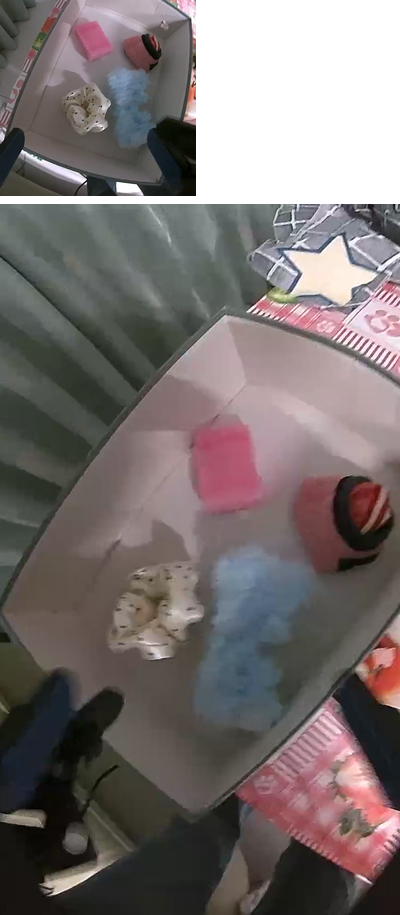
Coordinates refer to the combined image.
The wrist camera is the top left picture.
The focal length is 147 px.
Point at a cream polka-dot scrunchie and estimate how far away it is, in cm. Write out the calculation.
Pixel: (85, 109)
Endpoints: (68, 120), (109, 100)
Apparent span = √((109 − 68)² + (120 − 100)²) = 46 px
Actual span ≈ 7.2 cm
Distance = focal length × actual span / apparent span = 147 × 7.2 / 46 = 23.0 cm
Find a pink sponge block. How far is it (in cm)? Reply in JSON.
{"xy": [93, 40], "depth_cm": 26.0}
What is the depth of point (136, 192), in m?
0.761
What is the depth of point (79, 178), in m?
0.741
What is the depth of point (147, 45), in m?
0.244
